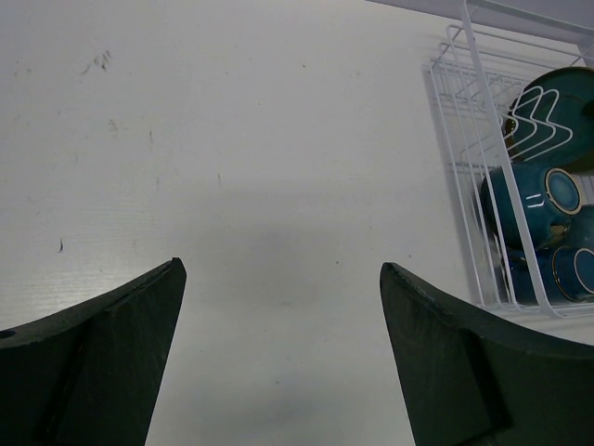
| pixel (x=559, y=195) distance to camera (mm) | 426 |
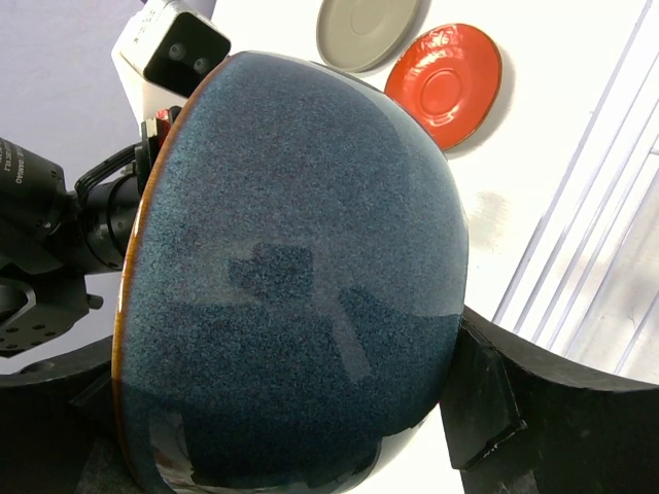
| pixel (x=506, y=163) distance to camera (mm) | 341 |
